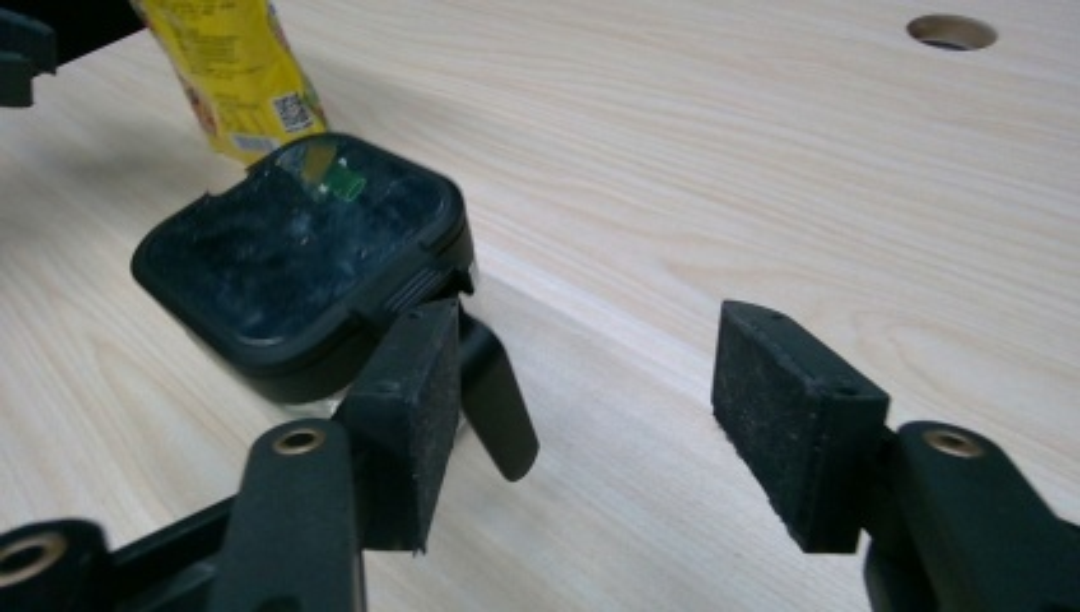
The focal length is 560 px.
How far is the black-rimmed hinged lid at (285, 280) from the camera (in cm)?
14.0
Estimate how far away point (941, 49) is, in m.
0.340
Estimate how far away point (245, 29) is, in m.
0.249
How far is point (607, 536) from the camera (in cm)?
17.6
